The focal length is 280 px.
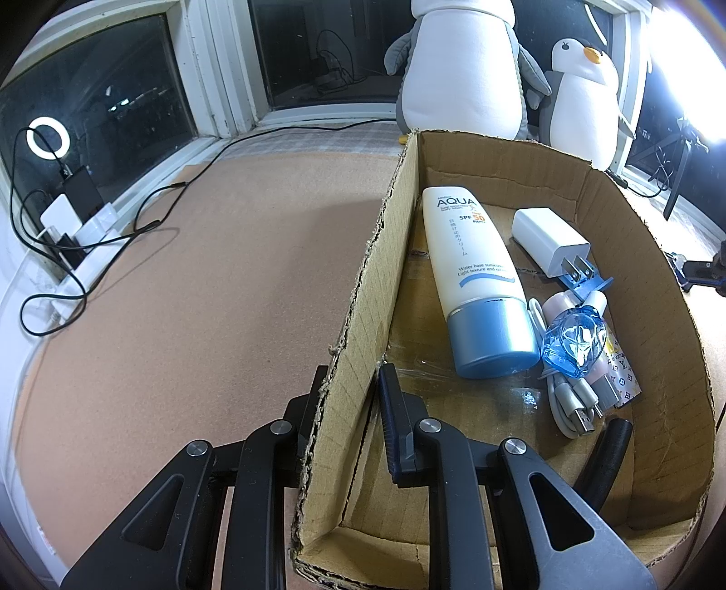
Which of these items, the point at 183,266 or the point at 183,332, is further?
the point at 183,266

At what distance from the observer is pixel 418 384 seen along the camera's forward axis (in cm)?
12.8

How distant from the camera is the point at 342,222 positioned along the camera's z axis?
0.715 feet

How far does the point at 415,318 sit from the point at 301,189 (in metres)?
0.185

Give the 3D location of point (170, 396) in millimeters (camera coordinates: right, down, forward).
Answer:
(-115, 58, 137)

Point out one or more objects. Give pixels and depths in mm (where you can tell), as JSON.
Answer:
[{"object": "grey USB cable", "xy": [567, 400]}, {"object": "blue cap", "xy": [494, 338], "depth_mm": 109}, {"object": "white charger plug", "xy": [549, 241], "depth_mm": 136}, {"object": "black tube", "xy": [608, 449]}, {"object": "clear blue bottle", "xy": [574, 341]}, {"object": "cardboard box", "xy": [363, 291], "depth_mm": 93}]

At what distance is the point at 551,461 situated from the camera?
0.303 ft

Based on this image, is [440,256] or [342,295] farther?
[342,295]

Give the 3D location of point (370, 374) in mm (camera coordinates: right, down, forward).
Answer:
(5, 30, 113)

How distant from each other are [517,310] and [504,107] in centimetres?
28.6

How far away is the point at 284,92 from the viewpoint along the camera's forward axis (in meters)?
0.429

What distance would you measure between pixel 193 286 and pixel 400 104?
0.333m

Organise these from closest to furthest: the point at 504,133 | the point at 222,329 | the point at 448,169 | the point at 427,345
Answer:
the point at 427,345 < the point at 222,329 < the point at 448,169 < the point at 504,133

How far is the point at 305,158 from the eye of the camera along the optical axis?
12.24 inches

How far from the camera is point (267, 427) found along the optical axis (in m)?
0.075

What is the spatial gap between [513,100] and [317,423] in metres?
0.382

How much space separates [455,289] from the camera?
0.131 metres

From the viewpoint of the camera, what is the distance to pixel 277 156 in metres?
0.331
